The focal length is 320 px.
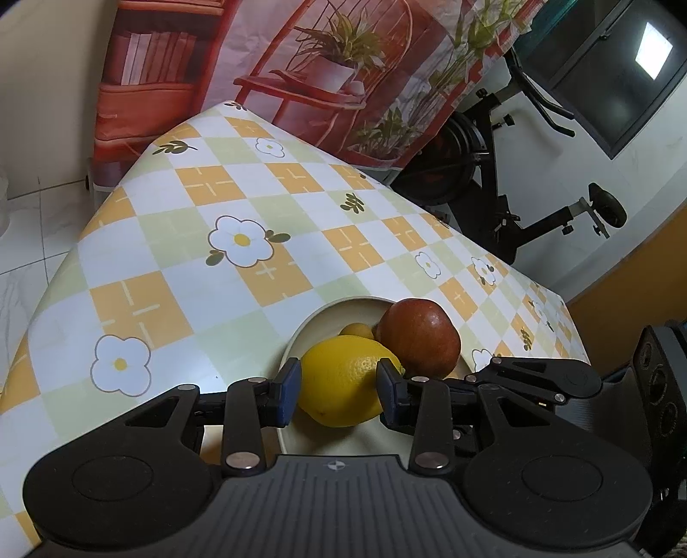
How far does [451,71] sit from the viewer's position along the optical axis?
2.943 ft

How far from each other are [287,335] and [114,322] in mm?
120

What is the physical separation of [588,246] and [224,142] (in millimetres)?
1621

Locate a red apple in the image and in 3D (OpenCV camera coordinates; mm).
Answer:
(420,338), at (58, 34, 217)

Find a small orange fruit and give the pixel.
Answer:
[356, 329]

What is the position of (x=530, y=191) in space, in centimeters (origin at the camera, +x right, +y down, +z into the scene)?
(95.4, -48.7, 132.8)

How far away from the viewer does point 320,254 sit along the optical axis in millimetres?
295

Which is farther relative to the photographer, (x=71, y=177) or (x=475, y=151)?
(x=475, y=151)

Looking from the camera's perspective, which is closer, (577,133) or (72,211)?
(72,211)

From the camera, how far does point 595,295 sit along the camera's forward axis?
81.4 cm

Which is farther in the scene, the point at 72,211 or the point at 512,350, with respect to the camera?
the point at 72,211

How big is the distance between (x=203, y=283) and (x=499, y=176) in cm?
161.4

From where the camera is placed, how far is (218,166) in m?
0.29

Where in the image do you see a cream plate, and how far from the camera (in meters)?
(344, 305), 0.237 meters

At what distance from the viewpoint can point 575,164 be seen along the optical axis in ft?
3.72

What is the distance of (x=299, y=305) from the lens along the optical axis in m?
0.25

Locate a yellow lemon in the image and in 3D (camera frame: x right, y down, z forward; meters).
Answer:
(344,382), at (0.004, 0.047, 0.159)

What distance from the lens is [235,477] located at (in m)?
0.06

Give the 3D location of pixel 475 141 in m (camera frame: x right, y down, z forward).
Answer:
(0.598, -0.645, 1.190)

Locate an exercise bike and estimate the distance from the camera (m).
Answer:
(493,171), 1.203 m

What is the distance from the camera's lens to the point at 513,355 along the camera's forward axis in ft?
1.26

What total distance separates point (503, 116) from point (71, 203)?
162.2 cm
